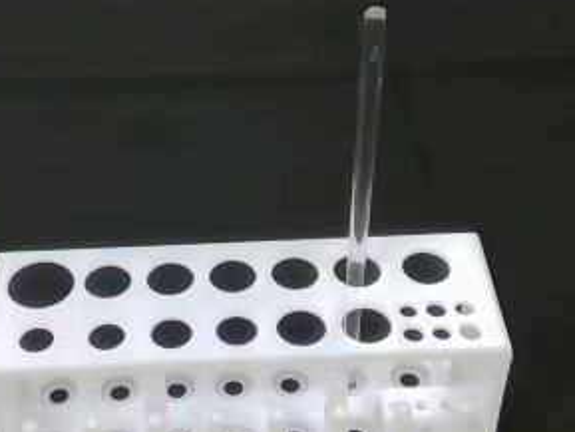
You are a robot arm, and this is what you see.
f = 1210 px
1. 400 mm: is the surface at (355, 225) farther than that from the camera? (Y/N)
Y
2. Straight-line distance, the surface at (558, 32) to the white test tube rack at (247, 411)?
417 mm
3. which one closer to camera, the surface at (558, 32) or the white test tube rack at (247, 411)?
the white test tube rack at (247, 411)
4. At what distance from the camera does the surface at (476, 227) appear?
711 mm
